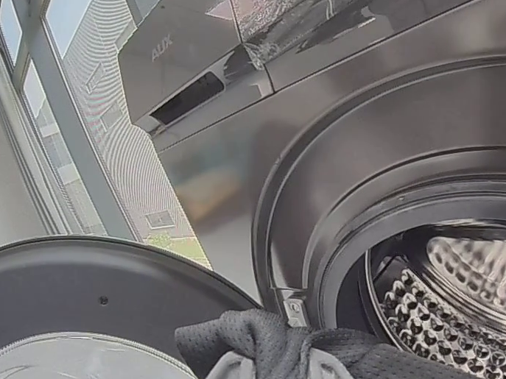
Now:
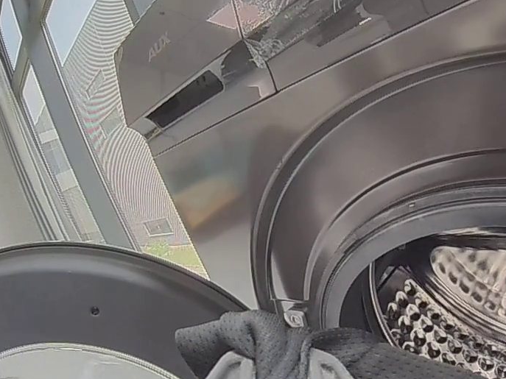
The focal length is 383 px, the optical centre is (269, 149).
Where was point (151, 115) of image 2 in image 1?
[154, 113]
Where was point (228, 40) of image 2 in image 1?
[228, 42]
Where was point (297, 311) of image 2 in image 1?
[296, 300]
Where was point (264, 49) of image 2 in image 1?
[262, 53]
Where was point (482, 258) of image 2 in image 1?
[478, 249]
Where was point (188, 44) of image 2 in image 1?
[190, 46]
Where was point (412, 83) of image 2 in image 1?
[400, 85]
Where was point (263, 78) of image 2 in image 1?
[262, 79]
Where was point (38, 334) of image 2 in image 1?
[50, 324]
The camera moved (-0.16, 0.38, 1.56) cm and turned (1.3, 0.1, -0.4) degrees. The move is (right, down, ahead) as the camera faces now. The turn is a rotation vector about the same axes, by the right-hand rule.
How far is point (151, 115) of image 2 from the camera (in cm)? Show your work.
In image 1: (154, 113)
Lens distortion: small
Corrected for the turn = (154, 113) rotated by (-1.3, -0.1, 0.4) degrees = (154, 121)
Shift in y = 121 - 115 = 6 px, too small to triangulate
Depth by eye: about 35.5 cm
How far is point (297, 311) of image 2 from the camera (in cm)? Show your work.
In image 1: (296, 300)
Lens distortion: too large to triangulate
Depth by eye: about 33.3 cm
